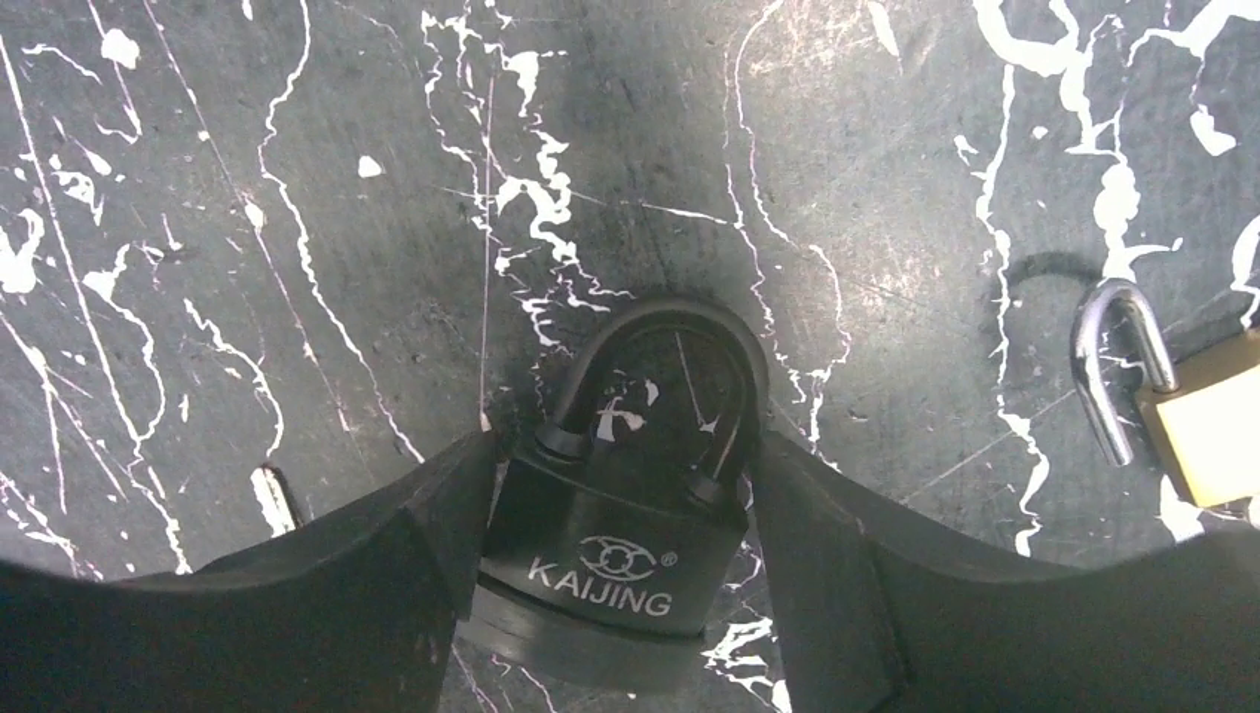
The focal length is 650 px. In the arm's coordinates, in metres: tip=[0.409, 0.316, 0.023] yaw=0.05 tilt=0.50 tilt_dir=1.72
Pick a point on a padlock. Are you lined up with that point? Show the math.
Padlock: pixel (609, 553)
Where the gripper would land: (597, 439)
Error right in the image ≈ 0.004 m
Error up in the image ≈ -0.014 m
Image right, in the arm's axes = (cos(yaw), sin(yaw)) = (cos(0.05), sin(0.05)) = (0.999, 0.050)
Image up, in the arm's axes = (-sin(yaw), cos(yaw)) = (-0.050, 0.999)
Move = error right * image right + error up * image up = 0.004 * (0.999, 0.050) + (-0.014) * (-0.050, 0.999) = (0.005, -0.014) m
New position = tip + move = (0.409, 0.316) + (0.005, -0.014) = (0.414, 0.302) m
Distance to move = sqrt(0.005^2 + (-0.014)^2) = 0.015 m
Lined up (within 0.02 m)? 0.015 < 0.02, so yes
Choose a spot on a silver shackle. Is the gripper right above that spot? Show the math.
Silver shackle: pixel (1113, 290)
Where the gripper would land: (597, 439)
Error right in the image ≈ 0.102 m
Error up in the image ≈ 0.039 m
Image right, in the arm's axes = (cos(yaw), sin(yaw)) = (cos(0.05), sin(0.05)) = (0.999, 0.050)
Image up, in the arm's axes = (-sin(yaw), cos(yaw)) = (-0.050, 0.999)
Move = error right * image right + error up * image up = 0.102 * (0.999, 0.050) + 0.039 * (-0.050, 0.999) = (0.100, 0.044) m
New position = tip + move = (0.409, 0.316) + (0.100, 0.044) = (0.509, 0.360) m
Distance to move = sqrt(0.100^2 + 0.044^2) = 0.109 m
Lined up (within 0.02 m)? 0.109 >= 0.02, so no
